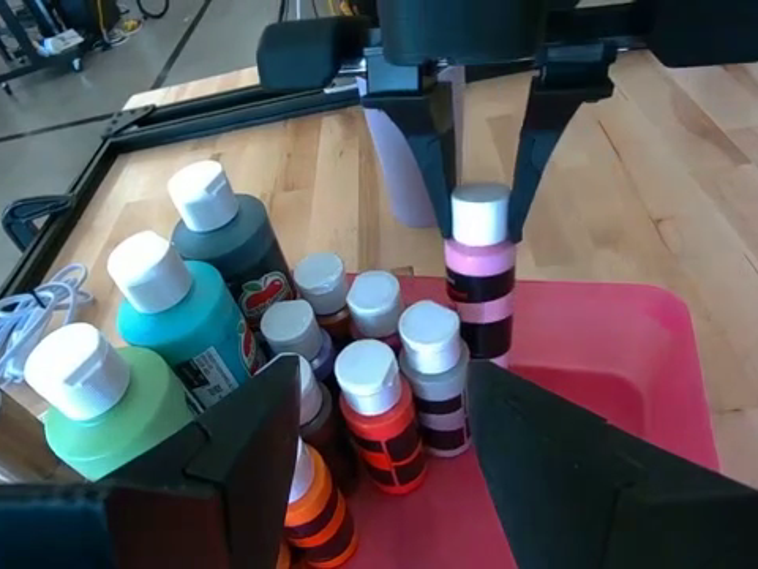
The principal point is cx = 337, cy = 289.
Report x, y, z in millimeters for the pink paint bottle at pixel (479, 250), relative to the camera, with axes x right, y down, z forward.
[65, -18, 234]
